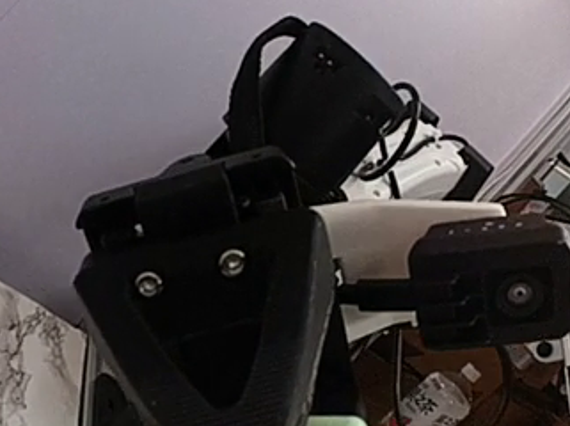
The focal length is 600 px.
The nearer to the camera, of the spot at (208,45) and the spot at (189,334), is the spot at (189,334).
The distance between the camera and the spot at (162,350) comes out to 11.9 cm.
For the spot at (148,203) versus the spot at (538,23), the deeper object is the spot at (538,23).
